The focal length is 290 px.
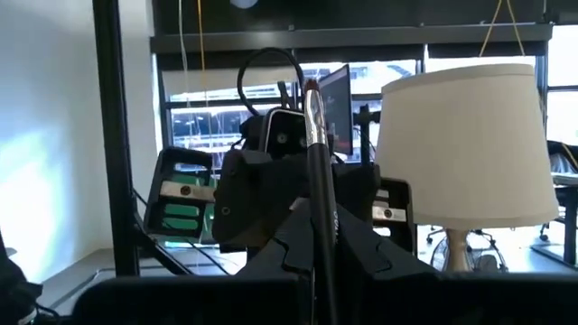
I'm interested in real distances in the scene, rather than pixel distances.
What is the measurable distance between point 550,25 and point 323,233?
507.7cm

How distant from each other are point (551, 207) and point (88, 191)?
13.557 ft

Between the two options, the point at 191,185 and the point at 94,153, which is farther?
the point at 94,153

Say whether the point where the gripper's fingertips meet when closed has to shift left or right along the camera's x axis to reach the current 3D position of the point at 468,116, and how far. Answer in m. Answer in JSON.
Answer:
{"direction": "right", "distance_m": 0.211}

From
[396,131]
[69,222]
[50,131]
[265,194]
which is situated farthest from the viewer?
[69,222]

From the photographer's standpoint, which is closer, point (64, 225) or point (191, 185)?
point (191, 185)

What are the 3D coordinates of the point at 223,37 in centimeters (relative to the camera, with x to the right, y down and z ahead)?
(-91.8, -162.7, 377.3)

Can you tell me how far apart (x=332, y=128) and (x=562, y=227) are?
3627 millimetres

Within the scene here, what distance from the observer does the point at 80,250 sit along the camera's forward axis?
338.2 centimetres

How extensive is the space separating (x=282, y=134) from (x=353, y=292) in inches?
7.12

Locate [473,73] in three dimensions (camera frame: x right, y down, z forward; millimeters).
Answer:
(225, -113, 366)

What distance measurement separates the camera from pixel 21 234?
2814 millimetres

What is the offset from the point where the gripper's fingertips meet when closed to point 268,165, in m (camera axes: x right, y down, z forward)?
(-0.025, -0.017, 0.053)

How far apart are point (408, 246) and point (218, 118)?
3861 millimetres

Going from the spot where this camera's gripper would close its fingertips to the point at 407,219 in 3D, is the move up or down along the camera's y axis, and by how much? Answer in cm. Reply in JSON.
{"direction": "down", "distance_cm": 2.4}

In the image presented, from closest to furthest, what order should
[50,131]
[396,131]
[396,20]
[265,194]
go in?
[265,194]
[396,131]
[50,131]
[396,20]

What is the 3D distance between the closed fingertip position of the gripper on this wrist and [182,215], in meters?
0.11

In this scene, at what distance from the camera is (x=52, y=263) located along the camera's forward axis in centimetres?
310.3

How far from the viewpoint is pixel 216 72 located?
12.528 feet

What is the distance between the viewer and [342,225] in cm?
8.5

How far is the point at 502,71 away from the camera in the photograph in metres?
0.36

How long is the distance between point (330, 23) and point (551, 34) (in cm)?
276.8

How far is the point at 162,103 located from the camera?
3797 millimetres

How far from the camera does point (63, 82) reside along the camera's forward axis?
312.3 cm

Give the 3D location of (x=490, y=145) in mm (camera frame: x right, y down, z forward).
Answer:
(245, -22, 364)

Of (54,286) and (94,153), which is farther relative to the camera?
(94,153)

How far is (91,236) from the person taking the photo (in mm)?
3496
